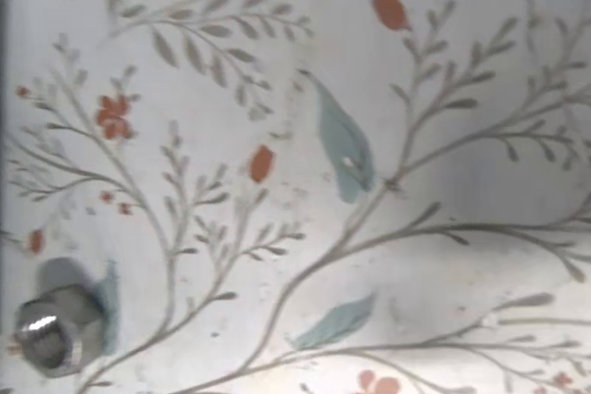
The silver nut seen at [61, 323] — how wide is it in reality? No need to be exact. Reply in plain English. 3 centimeters or so.
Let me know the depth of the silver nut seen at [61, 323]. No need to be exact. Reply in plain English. 16 centimeters, roughly.
